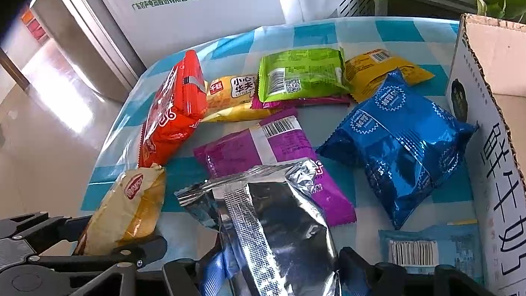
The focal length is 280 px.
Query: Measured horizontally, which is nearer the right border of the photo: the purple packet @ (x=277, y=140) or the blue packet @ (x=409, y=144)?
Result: The blue packet
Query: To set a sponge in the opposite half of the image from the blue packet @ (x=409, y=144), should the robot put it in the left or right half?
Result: Left
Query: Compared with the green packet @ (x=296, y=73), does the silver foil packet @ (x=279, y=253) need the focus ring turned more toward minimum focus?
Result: Yes
